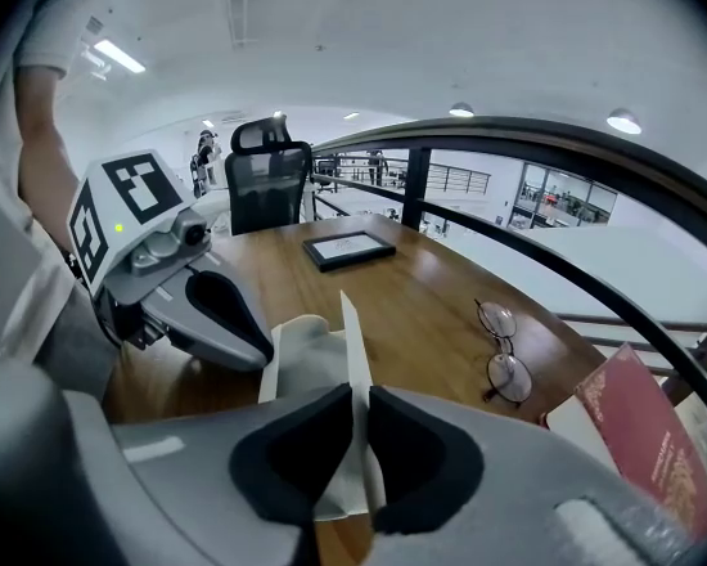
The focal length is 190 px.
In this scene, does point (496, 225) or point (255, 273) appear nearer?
point (255, 273)

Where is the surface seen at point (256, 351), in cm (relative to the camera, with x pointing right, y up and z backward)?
(-7.7, -5.4, -14.0)

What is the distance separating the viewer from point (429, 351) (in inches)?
7.30

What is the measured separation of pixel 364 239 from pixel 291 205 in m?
0.678

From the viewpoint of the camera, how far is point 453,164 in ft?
16.018

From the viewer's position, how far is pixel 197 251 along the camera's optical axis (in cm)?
14.5

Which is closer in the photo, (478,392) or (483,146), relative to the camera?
(478,392)

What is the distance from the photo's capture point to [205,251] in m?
0.157

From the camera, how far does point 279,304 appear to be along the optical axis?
25.1cm

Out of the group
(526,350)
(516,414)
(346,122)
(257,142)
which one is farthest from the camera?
(346,122)

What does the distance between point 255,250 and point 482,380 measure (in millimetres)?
449

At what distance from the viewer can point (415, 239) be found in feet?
1.436

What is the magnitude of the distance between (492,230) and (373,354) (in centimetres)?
39.5

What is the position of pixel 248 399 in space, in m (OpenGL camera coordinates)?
(-0.091, -0.099, -0.140)

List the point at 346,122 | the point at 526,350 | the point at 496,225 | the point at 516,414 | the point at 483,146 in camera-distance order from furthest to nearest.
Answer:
the point at 346,122 > the point at 496,225 > the point at 483,146 > the point at 526,350 > the point at 516,414

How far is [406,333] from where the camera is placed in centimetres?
20.7

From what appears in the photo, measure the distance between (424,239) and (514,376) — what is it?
13.84 inches

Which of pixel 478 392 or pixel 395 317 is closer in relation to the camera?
pixel 478 392

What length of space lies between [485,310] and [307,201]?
3.890 feet

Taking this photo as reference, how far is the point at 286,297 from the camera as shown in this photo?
0.262 m

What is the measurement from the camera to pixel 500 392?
5.41 inches

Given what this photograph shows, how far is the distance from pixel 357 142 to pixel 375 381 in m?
0.894

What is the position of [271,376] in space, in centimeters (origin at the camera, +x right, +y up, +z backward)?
(-7.1, -7.9, -15.0)
